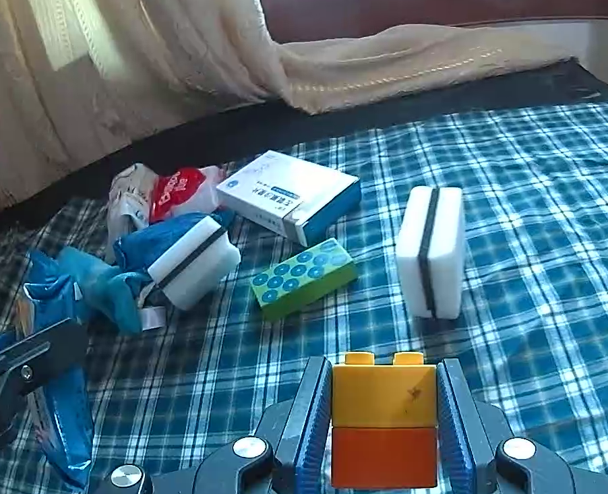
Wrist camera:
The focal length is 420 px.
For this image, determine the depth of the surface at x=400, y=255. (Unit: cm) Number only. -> 18.5
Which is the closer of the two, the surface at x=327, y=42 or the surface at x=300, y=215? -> surface at x=300, y=215
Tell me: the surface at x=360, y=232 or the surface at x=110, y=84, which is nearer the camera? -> surface at x=360, y=232
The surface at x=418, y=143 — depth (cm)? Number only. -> 34.5
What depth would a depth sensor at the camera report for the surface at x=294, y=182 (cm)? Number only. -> 30.8
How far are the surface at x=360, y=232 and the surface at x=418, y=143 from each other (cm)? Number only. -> 12.2
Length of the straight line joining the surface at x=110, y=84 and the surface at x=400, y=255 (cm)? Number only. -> 44.6
